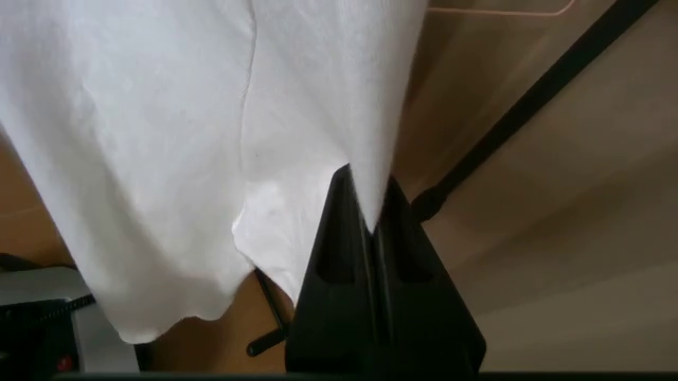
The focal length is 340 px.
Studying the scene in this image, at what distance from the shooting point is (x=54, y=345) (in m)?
0.723

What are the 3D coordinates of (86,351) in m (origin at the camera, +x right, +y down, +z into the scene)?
(-0.532, 0.343, 0.715)

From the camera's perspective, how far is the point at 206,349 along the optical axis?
39.39 inches

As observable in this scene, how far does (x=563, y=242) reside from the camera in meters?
0.564

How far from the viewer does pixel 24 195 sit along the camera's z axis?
3.377ft

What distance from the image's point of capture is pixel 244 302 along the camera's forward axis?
3.559 feet

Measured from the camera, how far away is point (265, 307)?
3.601 ft

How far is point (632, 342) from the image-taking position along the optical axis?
20.99 inches

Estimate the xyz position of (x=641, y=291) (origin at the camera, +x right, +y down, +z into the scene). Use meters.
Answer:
(0.449, 0.148, 0.494)

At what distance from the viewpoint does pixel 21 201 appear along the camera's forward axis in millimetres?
1027

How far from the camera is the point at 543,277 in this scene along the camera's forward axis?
614 millimetres

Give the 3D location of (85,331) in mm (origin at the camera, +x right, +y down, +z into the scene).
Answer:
(-540, 303, 722)

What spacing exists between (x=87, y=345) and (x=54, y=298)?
12.2cm

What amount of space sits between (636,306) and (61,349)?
1082mm
